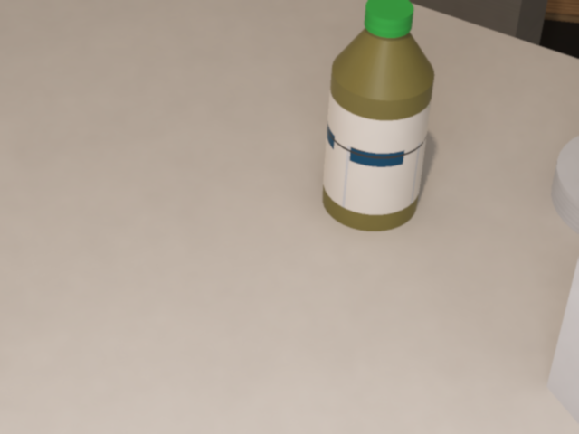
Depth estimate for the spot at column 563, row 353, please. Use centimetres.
76 cm.

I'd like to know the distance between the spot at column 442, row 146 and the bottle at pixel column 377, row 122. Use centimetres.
15 cm.

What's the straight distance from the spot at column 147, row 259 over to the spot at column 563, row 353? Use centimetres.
28 cm.

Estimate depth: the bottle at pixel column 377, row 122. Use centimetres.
83 cm.

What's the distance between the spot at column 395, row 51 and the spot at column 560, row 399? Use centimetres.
23 cm.

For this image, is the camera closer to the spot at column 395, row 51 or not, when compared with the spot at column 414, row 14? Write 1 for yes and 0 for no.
1

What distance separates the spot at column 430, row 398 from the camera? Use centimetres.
78 cm.

